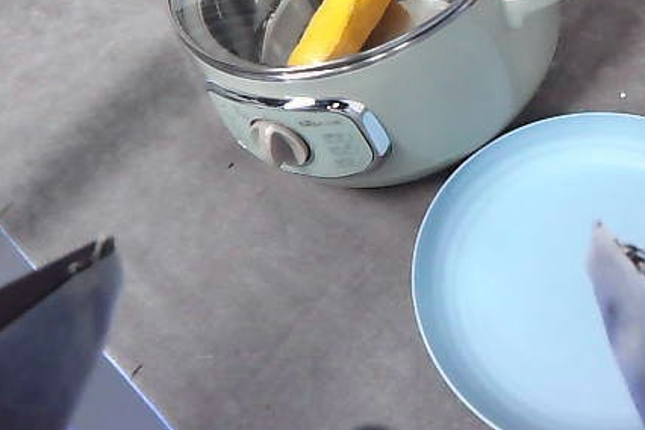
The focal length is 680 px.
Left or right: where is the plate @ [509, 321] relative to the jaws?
Right
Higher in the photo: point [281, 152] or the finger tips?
Point [281, 152]
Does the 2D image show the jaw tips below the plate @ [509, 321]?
No
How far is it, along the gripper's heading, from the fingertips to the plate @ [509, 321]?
Around 20 centimetres
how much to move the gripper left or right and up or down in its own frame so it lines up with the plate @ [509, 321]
Right: 8 centimetres, then down: 17 centimetres
